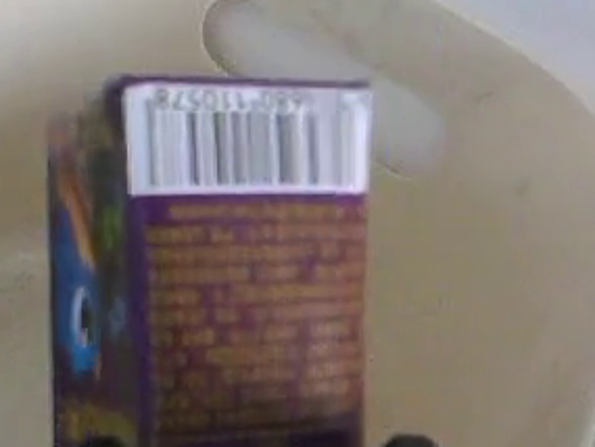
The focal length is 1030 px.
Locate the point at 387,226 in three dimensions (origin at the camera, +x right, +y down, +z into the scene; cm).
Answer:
(2.6, 0.1, 30.2)

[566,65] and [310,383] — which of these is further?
[566,65]

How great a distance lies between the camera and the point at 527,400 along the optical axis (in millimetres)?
210

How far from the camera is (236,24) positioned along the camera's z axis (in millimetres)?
297

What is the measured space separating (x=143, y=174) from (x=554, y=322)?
142 mm

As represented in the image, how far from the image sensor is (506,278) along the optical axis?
258 millimetres

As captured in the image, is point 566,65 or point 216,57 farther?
point 216,57

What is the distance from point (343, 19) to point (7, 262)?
0.146 meters

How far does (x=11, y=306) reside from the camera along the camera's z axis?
1.109ft

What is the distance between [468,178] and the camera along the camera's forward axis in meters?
0.278

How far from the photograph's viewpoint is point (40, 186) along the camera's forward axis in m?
0.341

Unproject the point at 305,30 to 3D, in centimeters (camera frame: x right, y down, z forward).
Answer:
(0.2, -5.4, 28.7)

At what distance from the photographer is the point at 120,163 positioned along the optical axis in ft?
0.336

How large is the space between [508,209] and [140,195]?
0.178 metres

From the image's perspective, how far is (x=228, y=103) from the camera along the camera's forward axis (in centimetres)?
10.3

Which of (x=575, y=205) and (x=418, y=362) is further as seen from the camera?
(x=418, y=362)

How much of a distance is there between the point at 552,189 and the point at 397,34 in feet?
0.192
